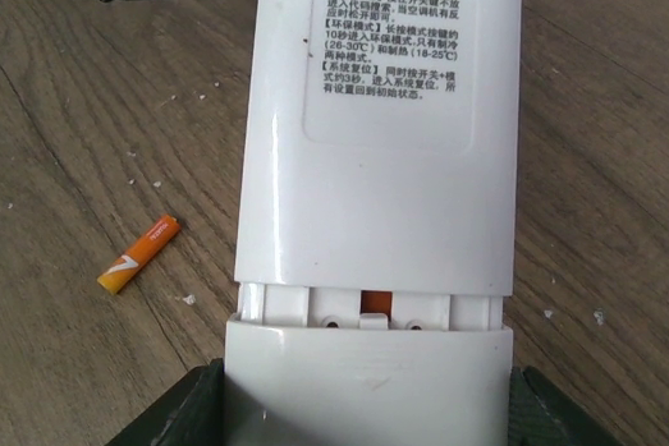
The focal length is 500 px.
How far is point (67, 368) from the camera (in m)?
0.213
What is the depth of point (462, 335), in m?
0.088
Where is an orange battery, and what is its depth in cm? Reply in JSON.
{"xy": [166, 228], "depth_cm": 23.8}
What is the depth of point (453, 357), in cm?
8.7
